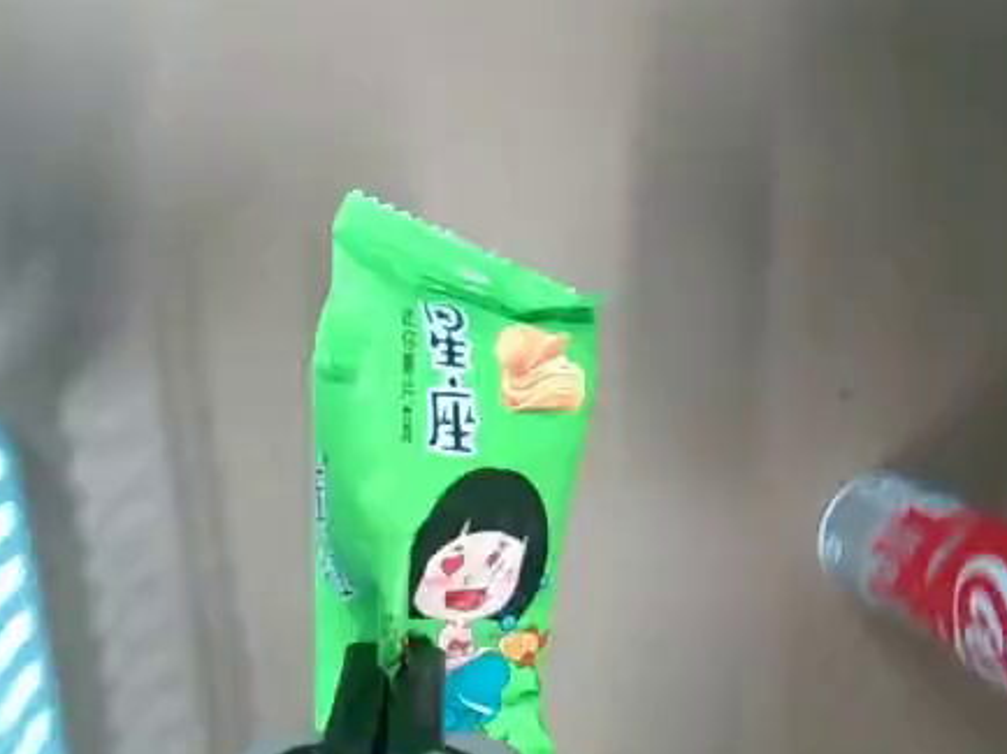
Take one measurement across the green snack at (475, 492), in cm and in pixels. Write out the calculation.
Actual size ≈ 4.5 cm
Opposite edges: (314, 475), (572, 503)
Size in the image = √((572 − 314)² + (503 − 475)²) = 260 px
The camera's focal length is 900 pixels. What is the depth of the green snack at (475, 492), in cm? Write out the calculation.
Distance = focal length × actual size / size in the image = 900 × 4.5 / 260 = 15.6 cm
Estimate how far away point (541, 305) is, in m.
0.15
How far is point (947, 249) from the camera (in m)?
0.36
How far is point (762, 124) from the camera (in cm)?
34.4
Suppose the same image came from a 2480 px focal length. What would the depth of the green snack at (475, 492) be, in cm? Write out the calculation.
Distance = focal length × actual size / size in the image = 2480 × 4.5 / 260 = 42.9 cm
